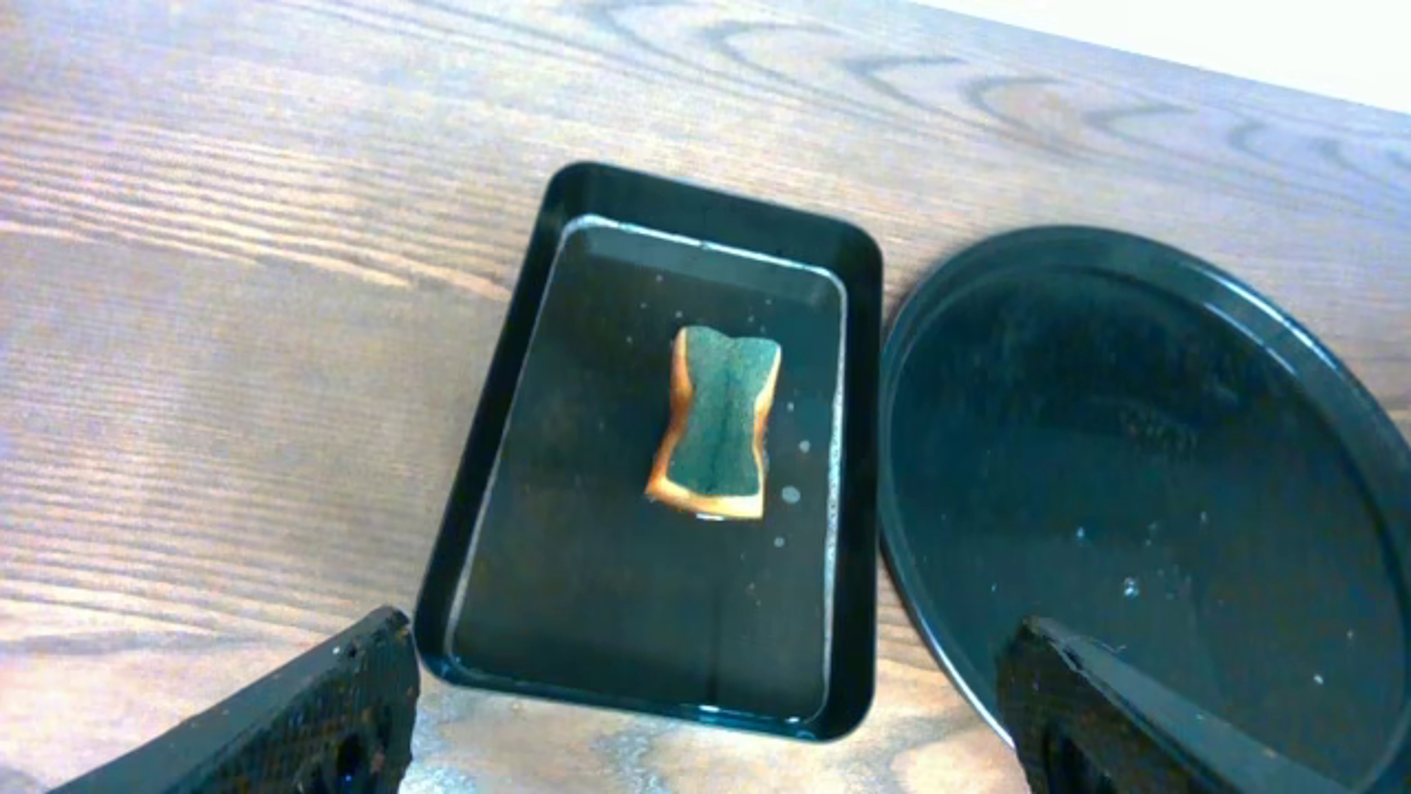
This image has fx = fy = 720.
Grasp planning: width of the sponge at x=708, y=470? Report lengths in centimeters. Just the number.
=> 4.6
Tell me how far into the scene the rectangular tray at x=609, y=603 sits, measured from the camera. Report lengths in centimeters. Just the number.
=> 32.4
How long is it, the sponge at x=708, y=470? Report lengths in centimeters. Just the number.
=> 9.0
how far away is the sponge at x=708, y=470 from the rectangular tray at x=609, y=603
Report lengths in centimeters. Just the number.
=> 7.5
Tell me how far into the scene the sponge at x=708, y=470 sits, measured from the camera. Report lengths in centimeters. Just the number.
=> 33.2
